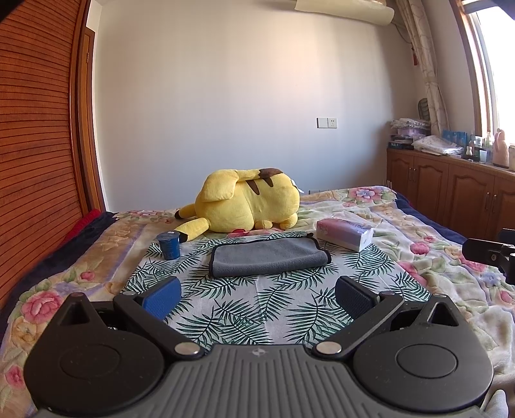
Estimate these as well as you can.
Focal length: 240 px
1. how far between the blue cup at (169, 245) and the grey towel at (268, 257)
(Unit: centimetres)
I'd say 27.4cm.
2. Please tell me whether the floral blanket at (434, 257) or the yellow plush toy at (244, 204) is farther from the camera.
That's the yellow plush toy.
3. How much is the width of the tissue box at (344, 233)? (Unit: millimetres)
About 78mm across.
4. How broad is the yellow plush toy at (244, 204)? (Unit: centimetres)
22.7cm wide.
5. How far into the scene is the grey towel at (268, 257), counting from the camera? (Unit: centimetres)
Looks like 61.9cm.
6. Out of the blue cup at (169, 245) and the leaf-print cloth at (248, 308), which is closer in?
The leaf-print cloth is closer to the camera.
